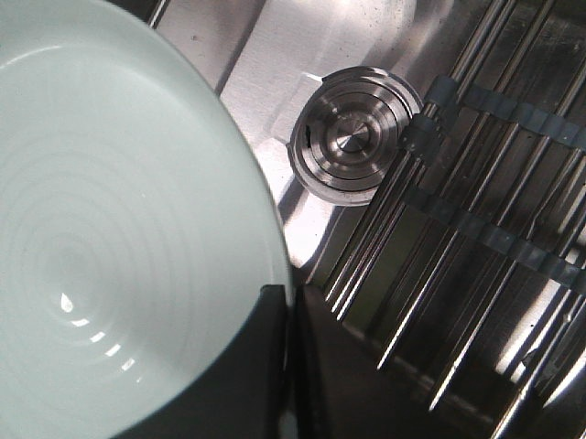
Between pixel x=28, y=305 and pixel x=325, y=268, the one closer to the camera is pixel x=28, y=305.
The drain at x=352, y=137 appears at a camera distance of 43.4 cm.
Pixel x=188, y=129 lies at roughly 13.4 cm from the camera.
From the camera's viewpoint, the farther of pixel x=252, y=74 and pixel x=113, y=227 is pixel x=252, y=74.
In camera coordinates, pixel x=122, y=208 has a depth of 14.4 cm.
Pixel x=292, y=189 lies at roughly 44.6 cm from the camera.
The segment joining the drain at x=352, y=137 and pixel x=292, y=189 has a length of 7.6 cm.
